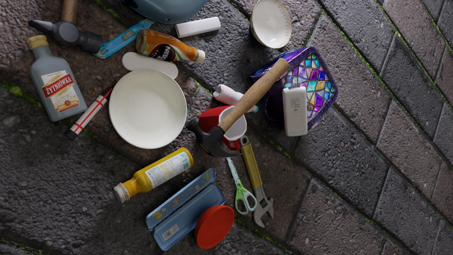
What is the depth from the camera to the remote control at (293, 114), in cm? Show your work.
Opposite edges: (294, 87), (297, 136)
Real size across the view ≈ 13.0 cm
Size in the image = √((297 - 294)² + (136 - 87)²) = 49 px
Focal length ≈ 320 px
Depth = focal length × real size / size in the image = 320 × 13.0 / 49 = 84.9 cm
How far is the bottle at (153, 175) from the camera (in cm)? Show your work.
Opposite edges: (115, 196), (191, 154)
Real size across the view ≈ 19.7 cm
Size in the image = √((191 - 115)² + (196 - 154)²) = 87 px
Depth = focal length × real size / size in the image = 320 × 19.7 / 87 = 72.5 cm
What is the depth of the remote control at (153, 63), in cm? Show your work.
Opposite edges: (121, 59), (178, 73)
Real size across the view ≈ 13.7 cm
Size in the image = √((178 - 121)² + (73 - 59)²) = 59 px
Depth = focal length × real size / size in the image = 320 × 13.7 / 59 = 74.3 cm
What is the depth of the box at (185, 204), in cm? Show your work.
Opposite edges: (152, 236), (218, 186)
Real size across the view ≈ 20.3 cm
Size in the image = √((218 - 152)² + (236 - 186)²) = 83 px
Depth = focal length × real size / size in the image = 320 × 20.3 / 83 = 78.3 cm
